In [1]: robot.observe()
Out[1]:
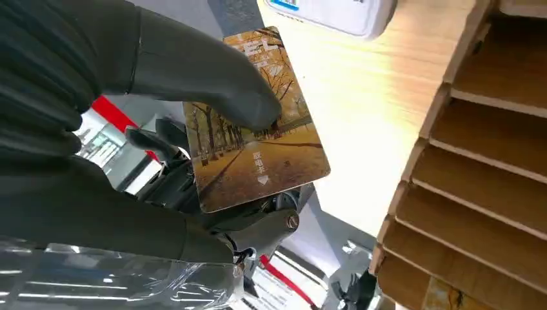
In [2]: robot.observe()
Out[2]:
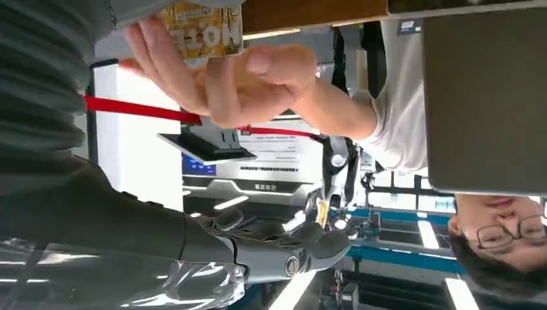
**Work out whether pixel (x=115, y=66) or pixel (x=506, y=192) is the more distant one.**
pixel (x=115, y=66)

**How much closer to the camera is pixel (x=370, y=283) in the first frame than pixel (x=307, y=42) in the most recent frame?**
0.81 m

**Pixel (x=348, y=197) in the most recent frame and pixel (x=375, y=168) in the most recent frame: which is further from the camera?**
pixel (x=375, y=168) in the most recent frame

